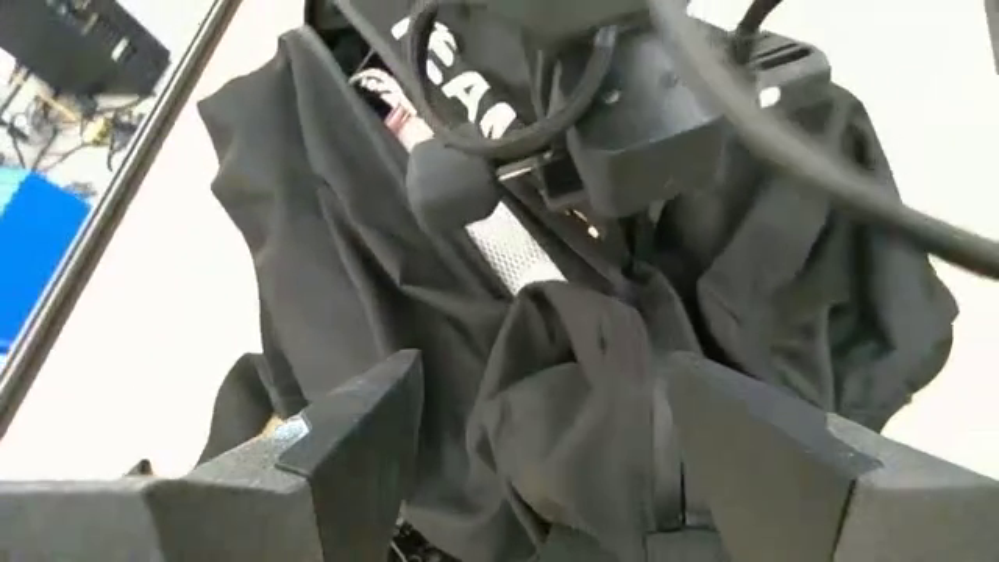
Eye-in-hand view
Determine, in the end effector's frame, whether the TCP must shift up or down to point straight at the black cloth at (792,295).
It's down in the gripper's frame.
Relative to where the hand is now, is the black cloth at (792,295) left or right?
The answer is right.
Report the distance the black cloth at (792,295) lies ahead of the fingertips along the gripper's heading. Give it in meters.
Around 0.12 m forward.
